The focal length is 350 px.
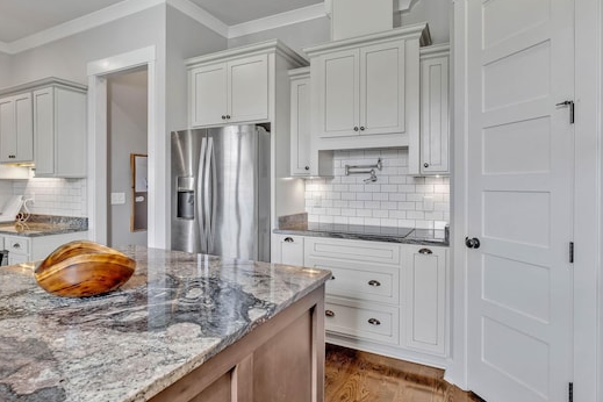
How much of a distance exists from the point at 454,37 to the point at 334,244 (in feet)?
5.26

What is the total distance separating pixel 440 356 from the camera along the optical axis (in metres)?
2.43

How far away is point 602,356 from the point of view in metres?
1.56

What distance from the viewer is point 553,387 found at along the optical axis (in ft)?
5.65

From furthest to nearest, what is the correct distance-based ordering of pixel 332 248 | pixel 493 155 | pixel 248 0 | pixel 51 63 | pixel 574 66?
pixel 51 63, pixel 248 0, pixel 332 248, pixel 493 155, pixel 574 66

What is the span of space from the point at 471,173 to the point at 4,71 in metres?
5.16

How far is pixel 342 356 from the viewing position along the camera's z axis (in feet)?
8.63

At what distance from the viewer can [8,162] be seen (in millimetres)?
3703

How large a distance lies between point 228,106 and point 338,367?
7.40 ft

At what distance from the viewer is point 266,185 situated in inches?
115

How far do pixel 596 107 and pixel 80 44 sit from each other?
14.0 ft

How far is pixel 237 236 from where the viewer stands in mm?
2852

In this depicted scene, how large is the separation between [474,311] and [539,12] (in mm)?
1608

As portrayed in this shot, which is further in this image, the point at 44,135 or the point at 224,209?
the point at 44,135

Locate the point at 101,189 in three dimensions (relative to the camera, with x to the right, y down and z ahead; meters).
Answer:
(-2.03, -0.12, 3.52)

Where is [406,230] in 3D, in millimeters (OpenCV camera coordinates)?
(839, 233, 2864)

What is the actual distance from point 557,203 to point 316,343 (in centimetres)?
129

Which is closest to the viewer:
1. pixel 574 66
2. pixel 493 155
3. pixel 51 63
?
pixel 574 66

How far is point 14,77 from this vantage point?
4092mm

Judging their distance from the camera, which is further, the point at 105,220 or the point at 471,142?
the point at 105,220

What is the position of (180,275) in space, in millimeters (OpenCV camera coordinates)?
(-450, 276, 1312)

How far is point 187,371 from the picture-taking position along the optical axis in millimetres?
711

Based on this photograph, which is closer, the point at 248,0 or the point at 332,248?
the point at 332,248
